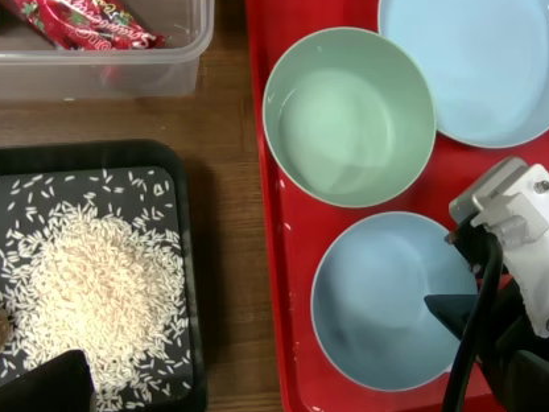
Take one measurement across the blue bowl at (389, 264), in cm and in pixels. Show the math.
True size ≈ 12.8 cm
Opposite edges: (361, 385), (418, 216)
Size in the image = √((418 - 361)² + (385 - 216)²) = 178 px
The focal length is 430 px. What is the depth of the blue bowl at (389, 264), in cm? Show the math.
Depth = focal length × true size / size in the image = 430 × 12.8 / 178 = 30.9 cm
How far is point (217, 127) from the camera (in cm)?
31.0
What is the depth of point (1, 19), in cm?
28.1
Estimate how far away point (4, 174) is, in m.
0.276
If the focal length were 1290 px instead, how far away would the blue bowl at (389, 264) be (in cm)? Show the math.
Depth = focal length × true size / size in the image = 1290 × 12.8 / 178 = 92.8 cm
